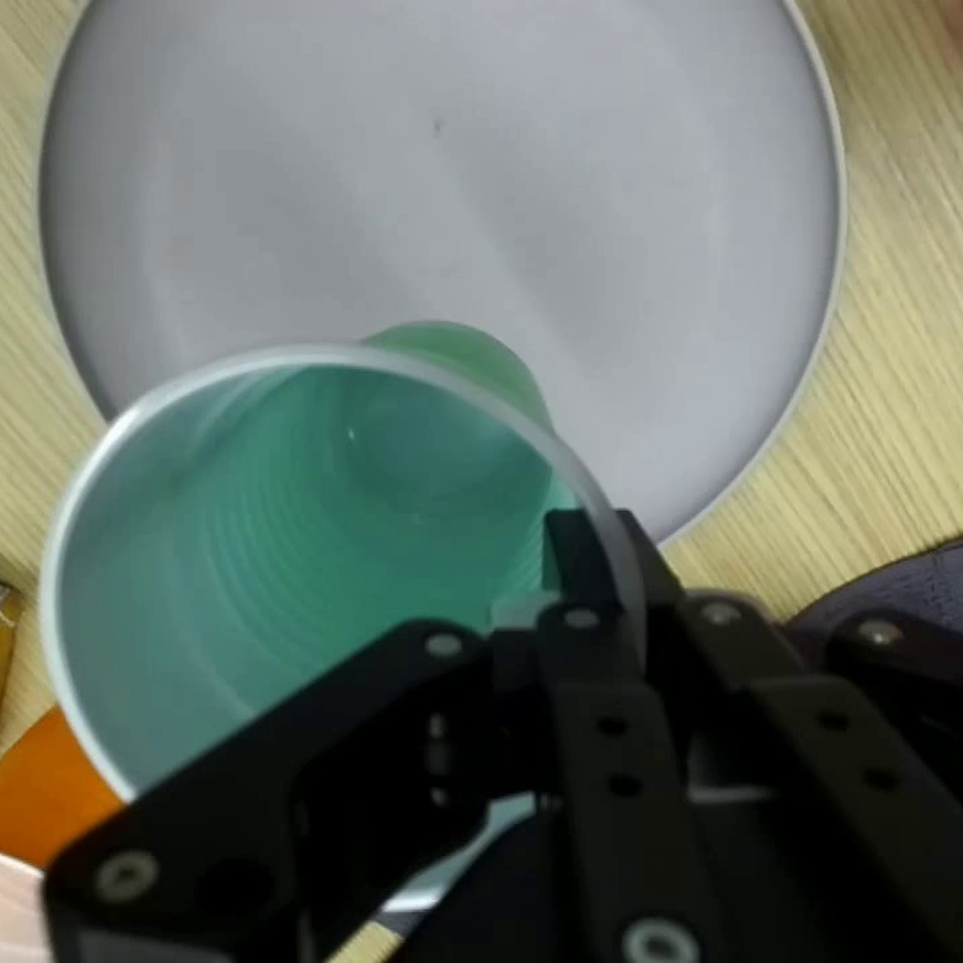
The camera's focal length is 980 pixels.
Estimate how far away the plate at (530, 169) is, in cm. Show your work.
Actual size ~ 27.1 cm
Edge pixels: (44, 270), (837, 270)
Size in pixels = 837 - 44 = 793 px
Depth = focal length * actual size / size in pixels = 980 * 27.1 / 793 = 33.5 cm
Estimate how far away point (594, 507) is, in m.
0.15
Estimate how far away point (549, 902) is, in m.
0.08
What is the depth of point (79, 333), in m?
0.36
